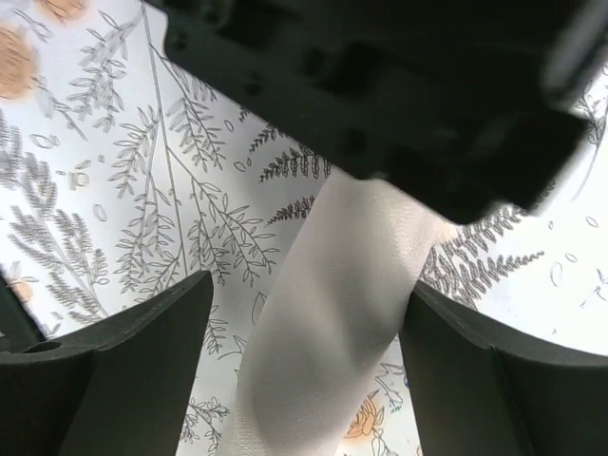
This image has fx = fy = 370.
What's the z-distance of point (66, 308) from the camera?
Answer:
Roughly 17.8 cm.
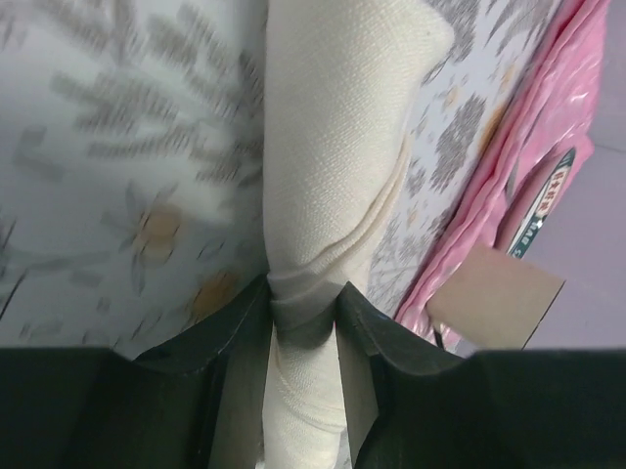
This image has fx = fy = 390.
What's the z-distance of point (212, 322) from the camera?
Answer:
Roughly 9.5 cm.
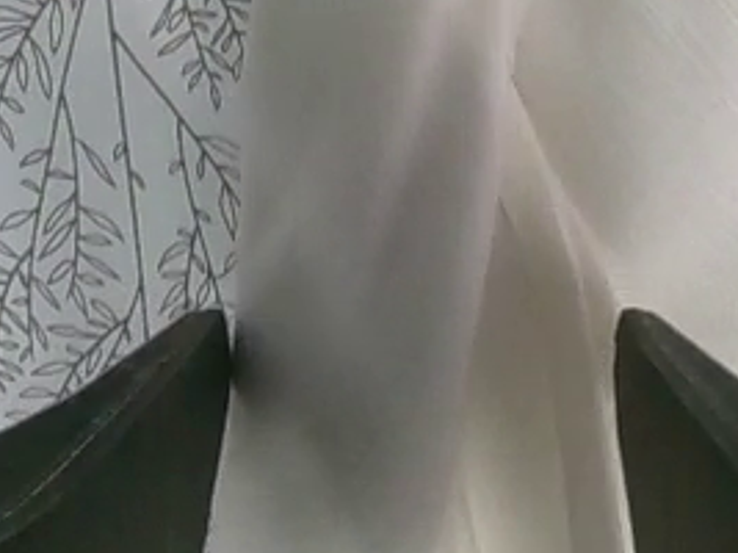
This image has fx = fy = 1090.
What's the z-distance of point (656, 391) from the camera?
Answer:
Roughly 12.0 cm.
